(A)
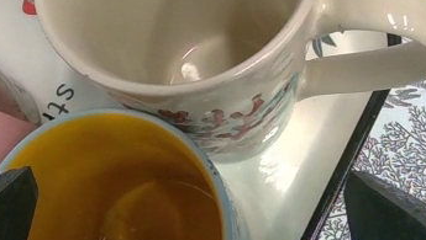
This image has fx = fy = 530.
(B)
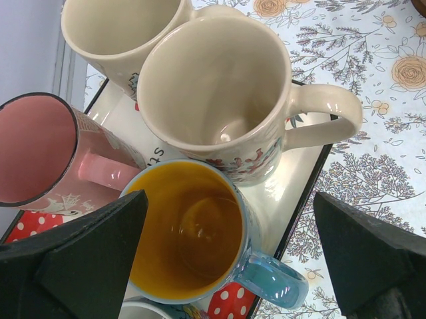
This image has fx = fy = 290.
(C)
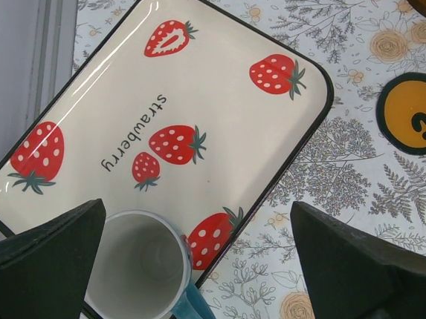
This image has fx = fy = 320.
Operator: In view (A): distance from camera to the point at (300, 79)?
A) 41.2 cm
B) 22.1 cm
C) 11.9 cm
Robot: B
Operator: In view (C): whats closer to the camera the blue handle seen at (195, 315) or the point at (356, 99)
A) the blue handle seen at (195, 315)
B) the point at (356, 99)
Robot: A
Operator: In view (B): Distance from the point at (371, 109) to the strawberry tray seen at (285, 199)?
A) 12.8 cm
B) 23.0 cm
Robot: A
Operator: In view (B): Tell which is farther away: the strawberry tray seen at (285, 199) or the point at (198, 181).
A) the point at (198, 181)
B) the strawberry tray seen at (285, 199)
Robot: B
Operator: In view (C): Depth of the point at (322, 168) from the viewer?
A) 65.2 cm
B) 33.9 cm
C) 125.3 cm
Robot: B
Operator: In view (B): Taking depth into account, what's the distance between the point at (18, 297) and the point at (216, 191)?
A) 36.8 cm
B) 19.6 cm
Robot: B
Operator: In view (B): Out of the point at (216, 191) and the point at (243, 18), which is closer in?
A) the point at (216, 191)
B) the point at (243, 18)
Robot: B
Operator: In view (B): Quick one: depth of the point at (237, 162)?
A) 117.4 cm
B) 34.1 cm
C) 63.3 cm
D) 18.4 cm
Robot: D
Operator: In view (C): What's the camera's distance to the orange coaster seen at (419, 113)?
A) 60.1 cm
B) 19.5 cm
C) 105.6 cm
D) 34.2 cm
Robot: D
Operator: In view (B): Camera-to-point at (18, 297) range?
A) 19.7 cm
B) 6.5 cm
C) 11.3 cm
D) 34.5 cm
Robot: B
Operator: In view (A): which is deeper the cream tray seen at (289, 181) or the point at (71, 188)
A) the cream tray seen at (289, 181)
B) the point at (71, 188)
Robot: A
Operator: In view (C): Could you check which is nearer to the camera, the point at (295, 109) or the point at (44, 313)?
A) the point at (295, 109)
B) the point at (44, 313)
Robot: B
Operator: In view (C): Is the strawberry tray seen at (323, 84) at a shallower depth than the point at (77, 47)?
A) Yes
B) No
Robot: A
